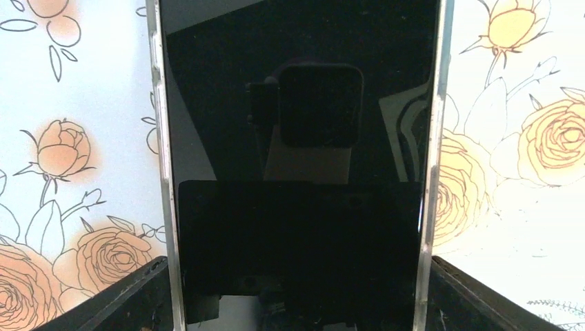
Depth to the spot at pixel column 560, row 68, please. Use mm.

85 mm

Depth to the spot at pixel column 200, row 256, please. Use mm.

92 mm

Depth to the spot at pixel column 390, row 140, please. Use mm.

86 mm

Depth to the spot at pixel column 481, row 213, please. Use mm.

93 mm

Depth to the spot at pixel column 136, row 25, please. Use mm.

86 mm

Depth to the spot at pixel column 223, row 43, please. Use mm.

83 mm

